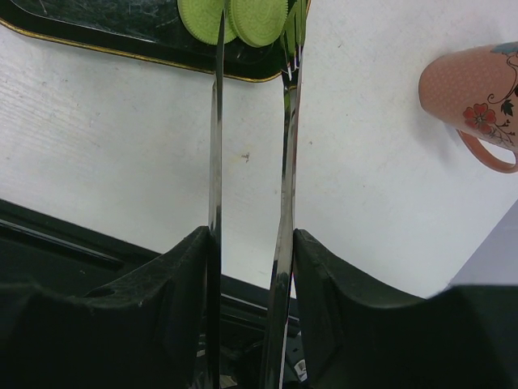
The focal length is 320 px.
Counting only the direction the gripper points, the dark green tray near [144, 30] is ahead of the jaw tips by 11.9cm.
The off-center distance of the dark green tray from the gripper centerline is 6.6cm to the left.
